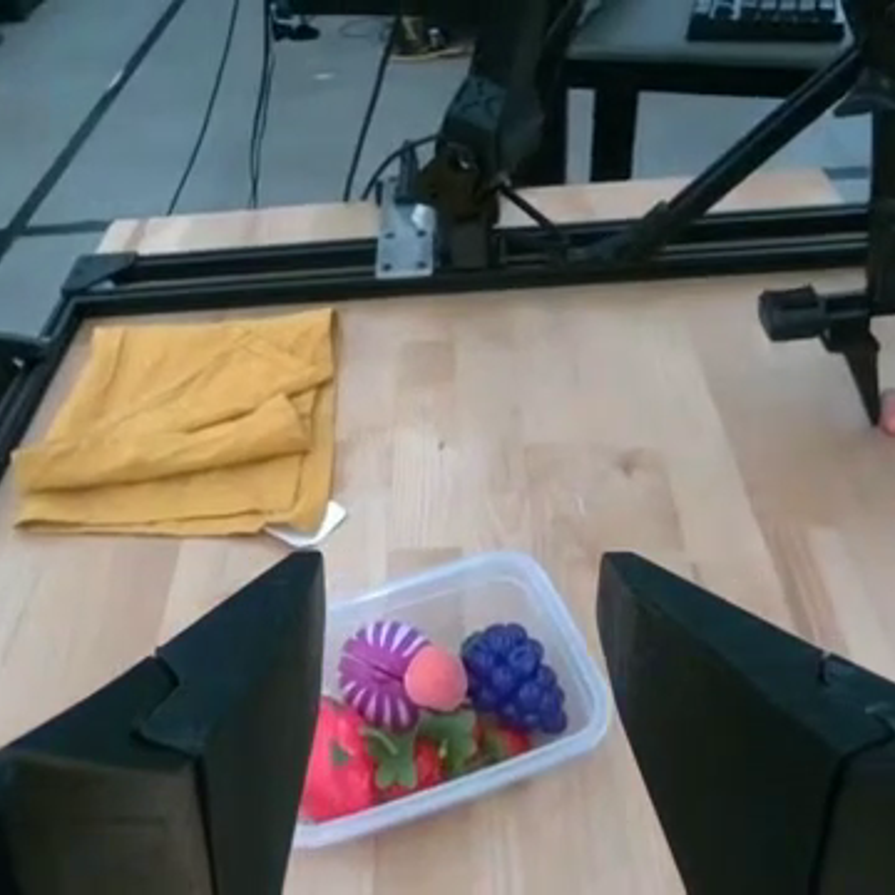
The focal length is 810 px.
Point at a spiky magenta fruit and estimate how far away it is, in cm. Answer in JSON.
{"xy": [384, 645], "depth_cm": 42.2}
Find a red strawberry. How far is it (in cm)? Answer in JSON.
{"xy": [341, 771], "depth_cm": 38.2}
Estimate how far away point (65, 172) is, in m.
3.063
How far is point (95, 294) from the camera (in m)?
0.747
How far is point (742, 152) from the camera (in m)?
0.631
